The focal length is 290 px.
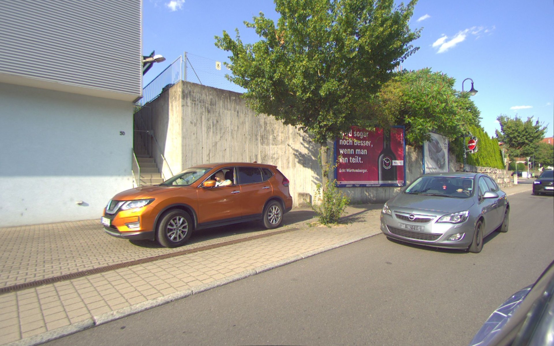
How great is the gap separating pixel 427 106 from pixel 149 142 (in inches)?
484

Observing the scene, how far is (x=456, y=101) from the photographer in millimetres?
14624

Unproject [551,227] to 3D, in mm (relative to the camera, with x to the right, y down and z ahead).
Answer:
(7246, 1460, 7462)

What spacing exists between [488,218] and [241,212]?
16.4 feet

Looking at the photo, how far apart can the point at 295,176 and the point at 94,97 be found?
7.76m

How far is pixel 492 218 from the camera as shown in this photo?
5.64 meters

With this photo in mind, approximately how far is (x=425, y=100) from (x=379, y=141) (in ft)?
8.04

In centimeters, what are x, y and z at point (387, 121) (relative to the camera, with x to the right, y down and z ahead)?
(508, -207, 1271)

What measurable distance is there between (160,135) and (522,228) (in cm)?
1172

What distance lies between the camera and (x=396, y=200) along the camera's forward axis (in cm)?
597

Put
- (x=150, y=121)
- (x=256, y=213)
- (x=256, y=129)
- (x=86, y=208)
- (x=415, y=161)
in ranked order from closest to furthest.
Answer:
1. (x=256, y=213)
2. (x=86, y=208)
3. (x=256, y=129)
4. (x=150, y=121)
5. (x=415, y=161)

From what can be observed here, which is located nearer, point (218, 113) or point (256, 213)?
point (256, 213)

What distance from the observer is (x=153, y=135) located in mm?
11476

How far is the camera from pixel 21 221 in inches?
330

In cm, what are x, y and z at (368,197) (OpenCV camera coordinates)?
(428, 121, 1295)

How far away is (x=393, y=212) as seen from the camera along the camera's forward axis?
18.9 ft

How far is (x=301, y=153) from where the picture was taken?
12083 mm

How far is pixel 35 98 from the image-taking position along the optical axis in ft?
28.3

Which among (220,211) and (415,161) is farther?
(415,161)

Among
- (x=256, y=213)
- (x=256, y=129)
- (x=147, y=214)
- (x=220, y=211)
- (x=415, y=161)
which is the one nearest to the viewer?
(x=147, y=214)

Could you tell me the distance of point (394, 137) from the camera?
13.4m

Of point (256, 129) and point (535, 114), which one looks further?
point (535, 114)

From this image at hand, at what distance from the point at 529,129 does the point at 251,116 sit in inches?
1349
